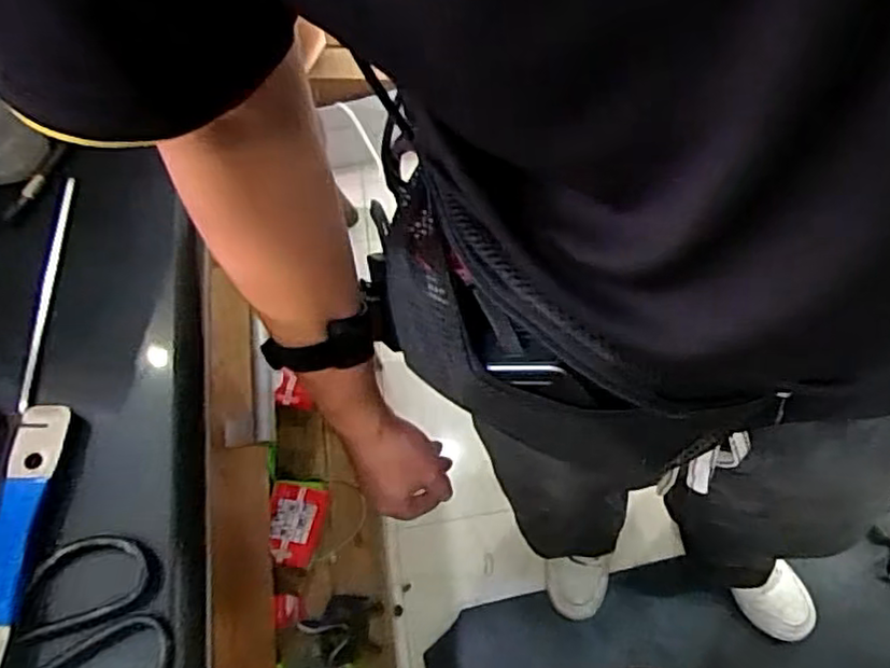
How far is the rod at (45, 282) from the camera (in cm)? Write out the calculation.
Edge pixels: (69, 177), (22, 416)
True span ≈ 14.7 cm
Span in the image = √((69 - 22)² + (416 - 177)²) = 244 px
Focal length ≈ 710 px
Distance from the camera = focal length · true span / span in the image = 710 · 14.7 / 244 = 42.8 cm
